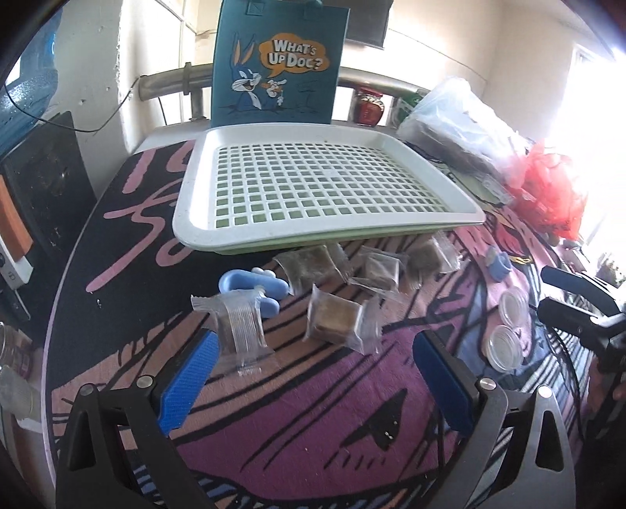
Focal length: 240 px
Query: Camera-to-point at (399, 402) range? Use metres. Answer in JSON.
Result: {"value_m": 0.119}
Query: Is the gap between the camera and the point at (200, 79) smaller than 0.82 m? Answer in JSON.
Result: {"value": true}
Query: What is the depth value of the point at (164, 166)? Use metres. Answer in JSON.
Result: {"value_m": 0.265}
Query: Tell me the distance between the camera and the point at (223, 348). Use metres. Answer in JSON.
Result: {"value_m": 0.117}
